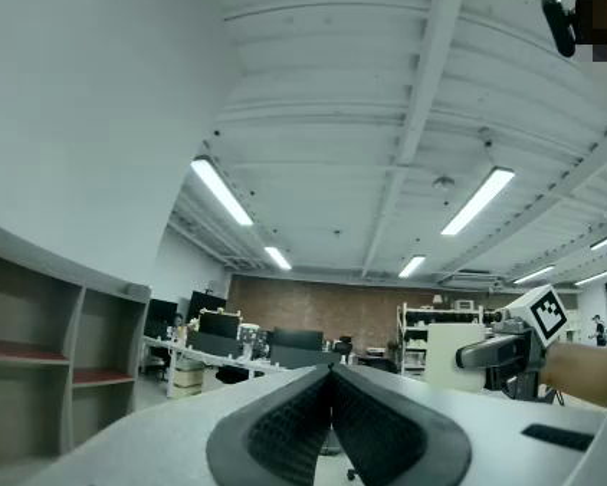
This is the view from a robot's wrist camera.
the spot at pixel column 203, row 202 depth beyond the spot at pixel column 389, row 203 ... 0.94 m.
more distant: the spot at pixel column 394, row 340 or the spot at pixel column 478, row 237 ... The spot at pixel column 394, row 340.
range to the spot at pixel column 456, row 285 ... 4.37 m.
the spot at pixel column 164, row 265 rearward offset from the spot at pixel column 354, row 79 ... 2.66 m.
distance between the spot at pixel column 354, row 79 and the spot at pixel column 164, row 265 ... 4.42 m.
